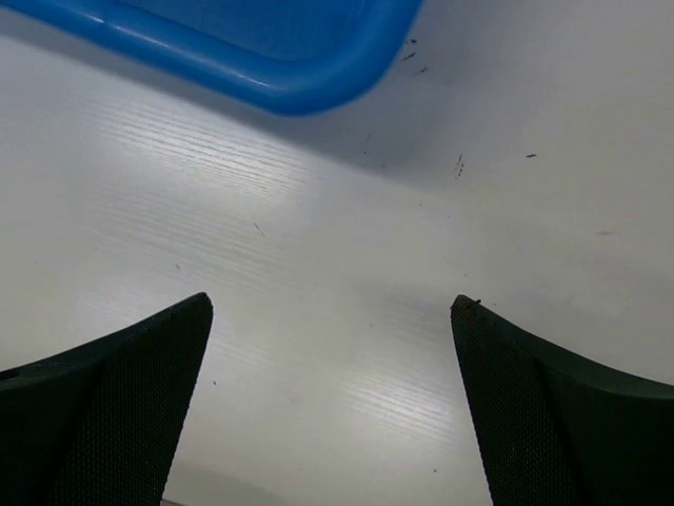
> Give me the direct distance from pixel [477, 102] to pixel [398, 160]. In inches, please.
2.8
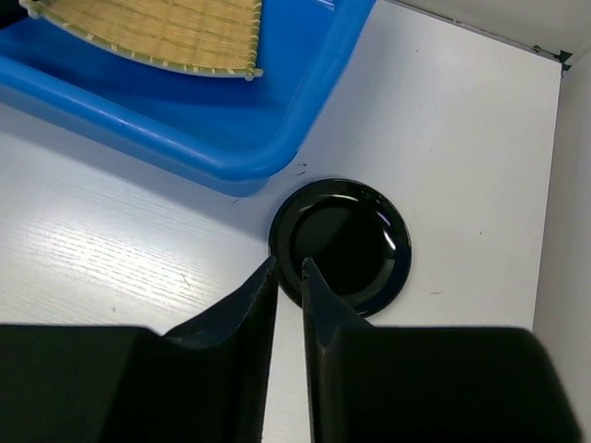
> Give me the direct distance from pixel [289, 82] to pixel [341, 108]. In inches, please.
2.8
